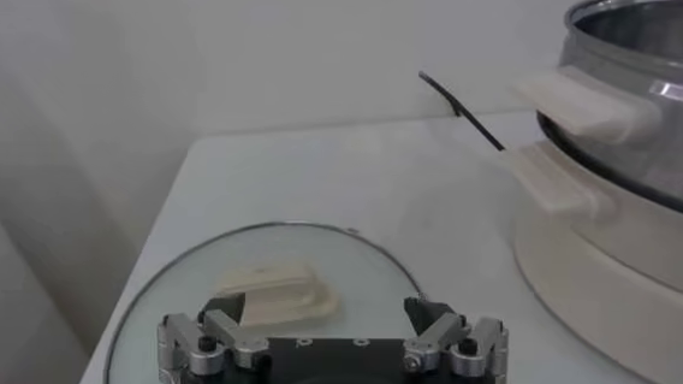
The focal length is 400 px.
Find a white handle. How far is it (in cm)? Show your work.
Pixel: (604, 113)
Edges: (526, 80), (648, 134)
Span in the image = √((648 - 526)² + (134 - 80)²) = 133 px
Actual span ≈ 8.0 cm
Distance from the camera = focal length · actual span / span in the image = 400 · 8.0 / 133 = 24.1 cm
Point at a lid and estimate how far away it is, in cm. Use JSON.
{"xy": [370, 282], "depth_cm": 38.4}
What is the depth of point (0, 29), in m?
0.556
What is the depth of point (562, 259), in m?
0.317
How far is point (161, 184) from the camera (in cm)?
71.3
